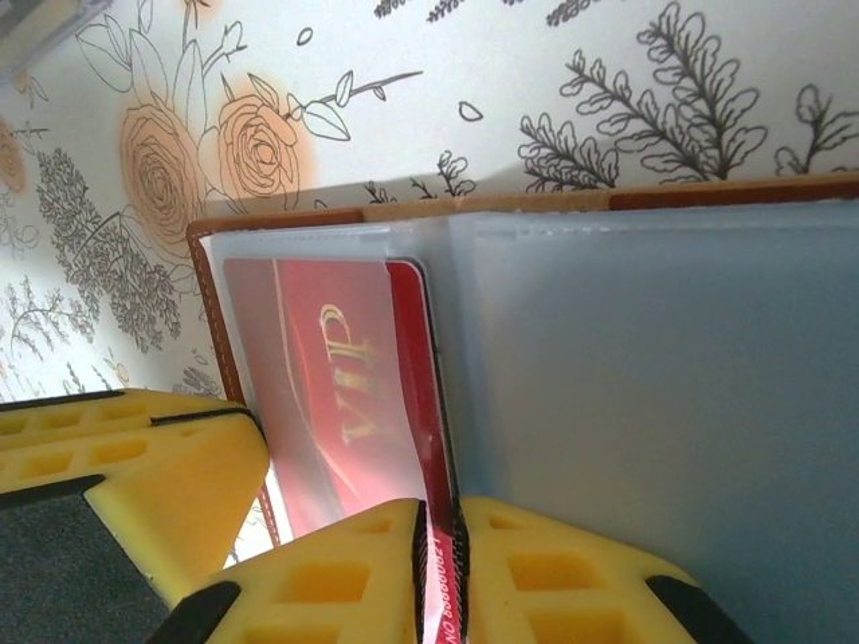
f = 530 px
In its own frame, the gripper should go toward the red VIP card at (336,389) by 2.0 centimeters to the left and 1.6 centimeters up.
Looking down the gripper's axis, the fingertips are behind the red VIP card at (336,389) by 1.8 centimeters.
